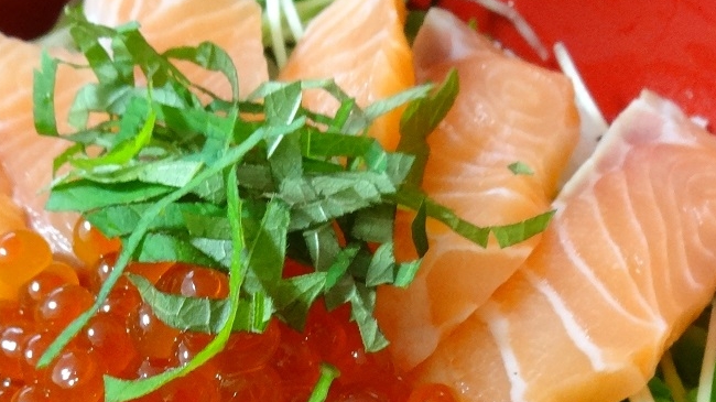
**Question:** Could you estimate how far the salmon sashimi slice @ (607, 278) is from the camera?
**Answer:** 17.2 centimeters

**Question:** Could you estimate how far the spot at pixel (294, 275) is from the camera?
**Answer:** 16.5 centimeters

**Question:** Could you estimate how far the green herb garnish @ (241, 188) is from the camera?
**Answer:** 16.4 centimeters

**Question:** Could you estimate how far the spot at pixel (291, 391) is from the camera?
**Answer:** 16.1 centimeters

